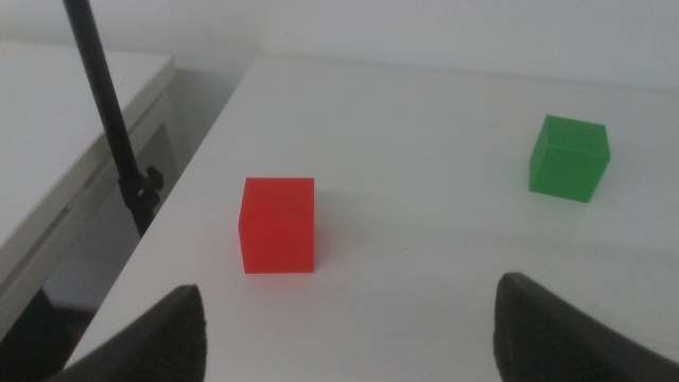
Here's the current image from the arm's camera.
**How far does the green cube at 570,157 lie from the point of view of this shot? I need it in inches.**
15.8 in.

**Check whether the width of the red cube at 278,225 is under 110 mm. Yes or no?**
Yes.

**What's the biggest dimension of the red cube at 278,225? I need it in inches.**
2.7 in.

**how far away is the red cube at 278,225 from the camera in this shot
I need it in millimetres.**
318 mm.

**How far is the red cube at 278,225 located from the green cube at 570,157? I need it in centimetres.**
25.2 cm.

